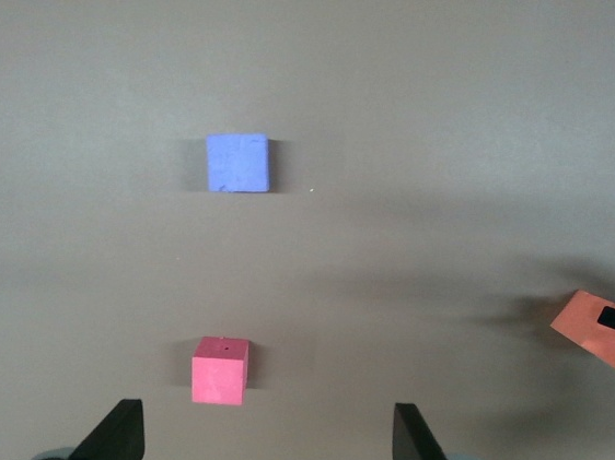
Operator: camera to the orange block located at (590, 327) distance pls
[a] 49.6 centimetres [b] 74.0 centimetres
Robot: a
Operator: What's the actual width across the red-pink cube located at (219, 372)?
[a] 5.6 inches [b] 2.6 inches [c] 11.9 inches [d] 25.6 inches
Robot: b
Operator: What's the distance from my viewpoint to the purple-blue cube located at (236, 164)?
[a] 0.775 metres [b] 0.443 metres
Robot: b
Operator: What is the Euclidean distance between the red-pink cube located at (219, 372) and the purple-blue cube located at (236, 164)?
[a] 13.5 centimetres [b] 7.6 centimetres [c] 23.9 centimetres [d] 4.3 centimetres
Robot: c
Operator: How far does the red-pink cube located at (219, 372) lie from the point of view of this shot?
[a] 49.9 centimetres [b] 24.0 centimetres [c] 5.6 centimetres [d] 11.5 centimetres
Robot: a
